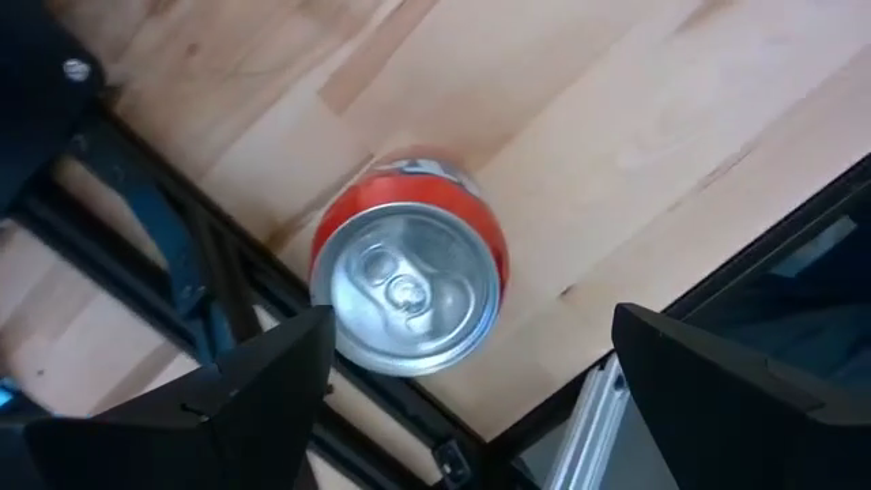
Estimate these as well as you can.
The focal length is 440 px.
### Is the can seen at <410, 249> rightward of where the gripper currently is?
No

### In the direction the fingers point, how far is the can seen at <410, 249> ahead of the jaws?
About 1.7 centimeters

